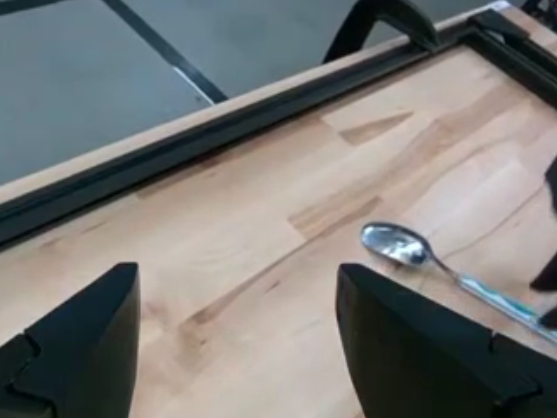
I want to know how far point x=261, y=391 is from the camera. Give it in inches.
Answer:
12.7
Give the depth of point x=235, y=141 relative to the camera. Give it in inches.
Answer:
17.5
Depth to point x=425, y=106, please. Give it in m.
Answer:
0.583
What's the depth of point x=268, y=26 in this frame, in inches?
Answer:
87.1
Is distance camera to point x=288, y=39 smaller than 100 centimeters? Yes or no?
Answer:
No.
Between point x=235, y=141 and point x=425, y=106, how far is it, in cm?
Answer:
23.0
